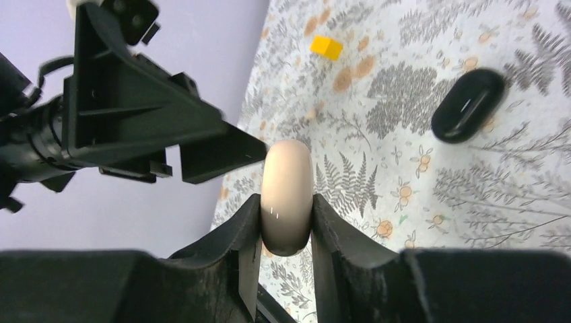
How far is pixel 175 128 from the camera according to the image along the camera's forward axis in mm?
156

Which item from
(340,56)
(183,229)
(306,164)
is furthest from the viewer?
(183,229)

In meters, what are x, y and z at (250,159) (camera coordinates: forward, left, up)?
(0.222, 0.029, 0.004)

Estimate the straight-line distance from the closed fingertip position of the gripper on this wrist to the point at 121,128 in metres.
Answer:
0.10

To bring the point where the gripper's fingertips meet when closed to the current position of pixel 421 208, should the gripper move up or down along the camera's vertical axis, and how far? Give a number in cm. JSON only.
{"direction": "down", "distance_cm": 2.3}

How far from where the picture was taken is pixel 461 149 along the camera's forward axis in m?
0.25

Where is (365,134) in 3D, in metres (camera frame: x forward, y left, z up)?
(0.354, -0.093, 0.037)

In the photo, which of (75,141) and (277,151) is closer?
(277,151)

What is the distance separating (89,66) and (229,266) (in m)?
0.16

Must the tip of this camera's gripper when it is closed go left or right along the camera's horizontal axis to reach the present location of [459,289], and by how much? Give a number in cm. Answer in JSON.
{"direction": "right", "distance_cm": 1.9}

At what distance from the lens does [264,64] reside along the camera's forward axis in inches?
26.78

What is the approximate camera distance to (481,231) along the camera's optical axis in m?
0.23

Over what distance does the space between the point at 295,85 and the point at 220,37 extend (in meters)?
0.33

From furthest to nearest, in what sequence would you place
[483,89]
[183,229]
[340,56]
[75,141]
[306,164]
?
[183,229] > [340,56] > [483,89] > [75,141] > [306,164]

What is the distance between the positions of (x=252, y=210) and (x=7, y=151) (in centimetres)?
21.6

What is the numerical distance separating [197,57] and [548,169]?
70.6 centimetres

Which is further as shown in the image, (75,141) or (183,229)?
(183,229)

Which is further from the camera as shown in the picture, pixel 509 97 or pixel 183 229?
pixel 183 229

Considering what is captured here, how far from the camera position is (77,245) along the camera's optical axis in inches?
24.38

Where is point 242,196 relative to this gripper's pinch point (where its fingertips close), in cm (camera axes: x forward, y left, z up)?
(46.2, 9.6, -4.9)

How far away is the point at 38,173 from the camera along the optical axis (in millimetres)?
223

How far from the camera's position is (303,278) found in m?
0.39

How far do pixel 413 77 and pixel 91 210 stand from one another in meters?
0.67

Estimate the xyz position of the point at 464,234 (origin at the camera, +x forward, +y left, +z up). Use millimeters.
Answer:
(234, -143, -57)

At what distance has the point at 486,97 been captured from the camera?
0.740ft

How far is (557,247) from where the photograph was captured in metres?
0.19

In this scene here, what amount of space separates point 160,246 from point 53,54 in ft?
1.54
